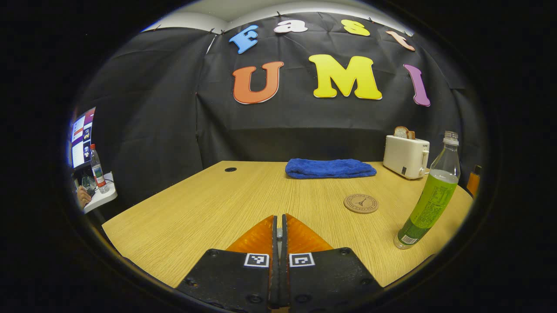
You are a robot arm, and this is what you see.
From the camera's point of view, is pixel (x=222, y=201) more than 20cm away? Reply YES or NO. YES
From the camera's point of view, is pixel (x=379, y=163) more than 100cm away? Reply YES or NO. NO
From the camera's point of view, is pixel (x=232, y=201) more than 40cm away? Reply YES or NO. NO
From the camera's point of view, is pixel (x=200, y=253) more than 10cm away? Reply YES or NO. YES
From the camera's point of view, is pixel (x=188, y=100) more than 140cm away? Reply YES or NO. NO
